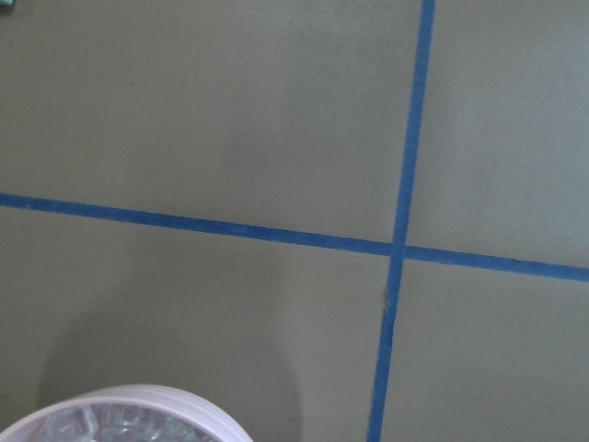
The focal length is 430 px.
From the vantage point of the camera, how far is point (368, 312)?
1.069 feet

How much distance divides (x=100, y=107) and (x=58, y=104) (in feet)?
0.11

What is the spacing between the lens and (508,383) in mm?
322

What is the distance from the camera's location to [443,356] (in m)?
0.32

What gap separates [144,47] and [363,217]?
21.6 centimetres

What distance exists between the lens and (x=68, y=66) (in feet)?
1.10

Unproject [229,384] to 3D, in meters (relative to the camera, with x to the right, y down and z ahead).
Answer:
(-0.051, 0.128, 0.330)

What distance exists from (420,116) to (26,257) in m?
0.33

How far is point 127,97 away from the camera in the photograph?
33.4 cm

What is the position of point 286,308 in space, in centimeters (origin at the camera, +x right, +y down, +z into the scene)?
(-0.7, 6.9, 32.8)

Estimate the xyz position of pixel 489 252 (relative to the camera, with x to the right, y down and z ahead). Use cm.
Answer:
(14.6, 2.5, 32.2)

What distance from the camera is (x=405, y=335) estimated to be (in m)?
0.33

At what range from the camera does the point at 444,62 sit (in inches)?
12.71

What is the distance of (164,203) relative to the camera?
33.3 cm

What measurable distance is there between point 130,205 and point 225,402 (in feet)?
0.56

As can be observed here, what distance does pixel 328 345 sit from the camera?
0.33m

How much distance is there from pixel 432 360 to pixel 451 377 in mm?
19

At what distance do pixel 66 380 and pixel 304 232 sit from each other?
221mm
